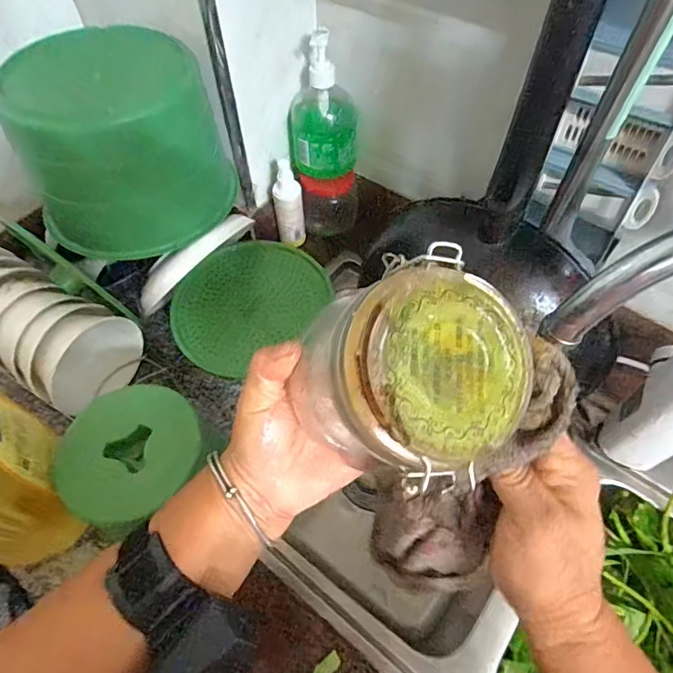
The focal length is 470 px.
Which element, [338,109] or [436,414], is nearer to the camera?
[436,414]

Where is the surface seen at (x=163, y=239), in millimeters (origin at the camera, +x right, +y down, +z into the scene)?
(-176, -99, 474)

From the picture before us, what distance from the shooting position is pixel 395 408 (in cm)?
19.4

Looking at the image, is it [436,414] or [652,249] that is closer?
[436,414]

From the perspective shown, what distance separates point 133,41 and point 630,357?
2.105ft

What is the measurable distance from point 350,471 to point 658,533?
457 millimetres

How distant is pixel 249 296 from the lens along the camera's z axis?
1.768 feet

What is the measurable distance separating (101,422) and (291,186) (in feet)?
1.232

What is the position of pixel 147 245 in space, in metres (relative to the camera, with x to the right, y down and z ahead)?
(-0.192, -0.093, 0.472)

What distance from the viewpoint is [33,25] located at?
54.9 cm

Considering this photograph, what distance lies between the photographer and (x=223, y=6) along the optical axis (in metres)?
0.448

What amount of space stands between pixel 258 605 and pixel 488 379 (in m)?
0.367

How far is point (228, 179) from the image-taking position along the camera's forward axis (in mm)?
516

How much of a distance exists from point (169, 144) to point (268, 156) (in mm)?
207

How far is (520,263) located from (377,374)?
0.280 m

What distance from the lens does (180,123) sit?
430mm

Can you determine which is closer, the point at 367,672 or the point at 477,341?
the point at 477,341

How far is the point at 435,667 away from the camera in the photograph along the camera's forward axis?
44.3 cm

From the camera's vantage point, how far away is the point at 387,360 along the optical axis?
198 mm

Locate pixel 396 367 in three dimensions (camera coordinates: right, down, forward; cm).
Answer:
(2.6, 1.3, 19.8)

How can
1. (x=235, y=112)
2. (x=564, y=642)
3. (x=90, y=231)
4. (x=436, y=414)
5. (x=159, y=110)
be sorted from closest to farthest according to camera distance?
(x=436, y=414) < (x=564, y=642) < (x=159, y=110) < (x=90, y=231) < (x=235, y=112)

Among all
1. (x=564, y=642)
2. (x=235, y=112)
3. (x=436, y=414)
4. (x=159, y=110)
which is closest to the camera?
(x=436, y=414)

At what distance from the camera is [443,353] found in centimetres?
20.6
